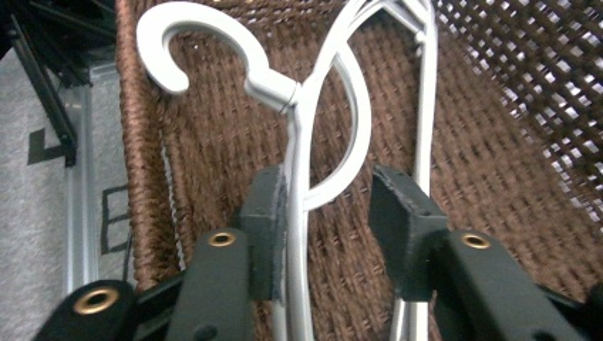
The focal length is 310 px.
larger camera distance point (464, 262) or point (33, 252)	point (33, 252)
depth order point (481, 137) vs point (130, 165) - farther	point (481, 137)
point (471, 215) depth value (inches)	9
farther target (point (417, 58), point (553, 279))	point (417, 58)
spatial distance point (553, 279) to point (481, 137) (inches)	4
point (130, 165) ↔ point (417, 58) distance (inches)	10
